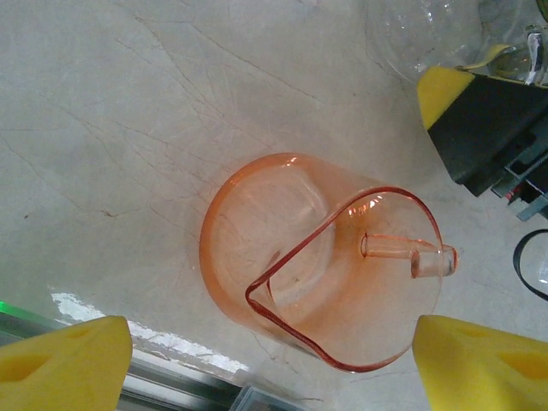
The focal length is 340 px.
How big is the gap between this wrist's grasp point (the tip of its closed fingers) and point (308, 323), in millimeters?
139

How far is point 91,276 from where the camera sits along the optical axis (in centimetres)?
16.2

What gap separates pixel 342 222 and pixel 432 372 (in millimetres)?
148

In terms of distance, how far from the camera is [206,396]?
19.8 centimetres

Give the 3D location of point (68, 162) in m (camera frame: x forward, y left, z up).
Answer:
(0.153, 0.092, 0.020)

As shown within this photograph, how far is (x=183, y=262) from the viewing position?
7.19 inches

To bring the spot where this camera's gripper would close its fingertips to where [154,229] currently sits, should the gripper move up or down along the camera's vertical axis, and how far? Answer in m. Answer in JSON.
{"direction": "up", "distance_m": 0.023}

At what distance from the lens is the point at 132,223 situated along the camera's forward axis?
0.552 ft

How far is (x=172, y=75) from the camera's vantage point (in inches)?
6.66

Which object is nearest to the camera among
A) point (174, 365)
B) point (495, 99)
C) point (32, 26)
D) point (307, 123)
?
point (32, 26)

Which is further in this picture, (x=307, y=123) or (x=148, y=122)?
(x=307, y=123)

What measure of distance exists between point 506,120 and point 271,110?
0.121 m

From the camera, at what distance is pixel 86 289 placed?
0.162 m

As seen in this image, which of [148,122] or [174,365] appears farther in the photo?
[174,365]

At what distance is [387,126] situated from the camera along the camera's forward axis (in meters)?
0.239

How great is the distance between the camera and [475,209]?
29.8cm

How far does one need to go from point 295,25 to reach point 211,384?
219 millimetres

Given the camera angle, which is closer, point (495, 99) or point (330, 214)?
point (495, 99)

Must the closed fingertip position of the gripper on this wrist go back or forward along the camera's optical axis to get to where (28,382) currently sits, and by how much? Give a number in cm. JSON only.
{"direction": "back", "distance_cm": 3.4}

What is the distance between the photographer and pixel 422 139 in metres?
0.256

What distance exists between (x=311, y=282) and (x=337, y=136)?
0.320ft

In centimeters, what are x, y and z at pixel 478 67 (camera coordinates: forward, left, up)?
(25.1, -15.8, 10.5)

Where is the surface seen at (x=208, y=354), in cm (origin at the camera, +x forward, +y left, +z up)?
(19.5, 3.5, -8.7)

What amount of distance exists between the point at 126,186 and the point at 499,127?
7.44 inches

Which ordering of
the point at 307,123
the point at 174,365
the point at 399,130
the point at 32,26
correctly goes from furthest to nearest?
1. the point at 399,130
2. the point at 307,123
3. the point at 174,365
4. the point at 32,26

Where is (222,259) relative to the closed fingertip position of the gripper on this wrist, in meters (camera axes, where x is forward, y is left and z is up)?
(0.100, 0.028, 0.005)

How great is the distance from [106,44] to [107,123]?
3.6 centimetres
